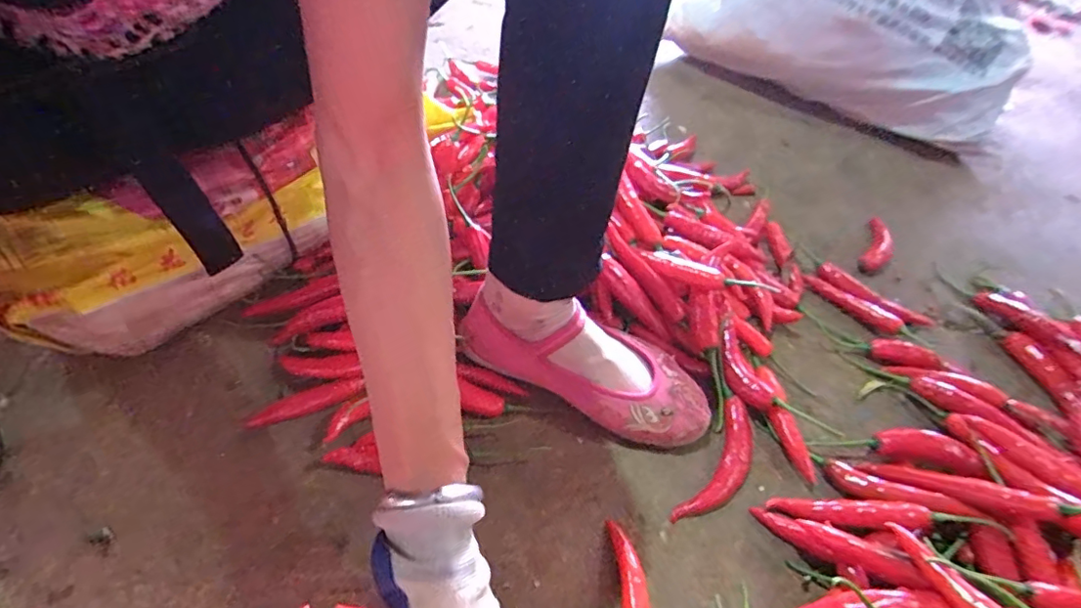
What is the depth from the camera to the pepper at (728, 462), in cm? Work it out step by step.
Opposite edges: (736, 396), (675, 522)
Real size across the view ≈ 11.5 cm
Apparent size = √((736 - 675)² + (522 - 396)²) = 140 px
Focal length ≈ 540 px
Depth = focal length × real size / apparent size = 540 × 11.5 / 140 = 44.4 cm
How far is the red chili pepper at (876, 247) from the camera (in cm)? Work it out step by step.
Opposite edges: (881, 218), (866, 273)
Real size across the view ≈ 6.7 cm
Apparent size = √((881 - 866)² + (273 - 218)²) = 57 px
Depth = focal length × real size / apparent size = 540 × 6.7 / 57 = 63.5 cm
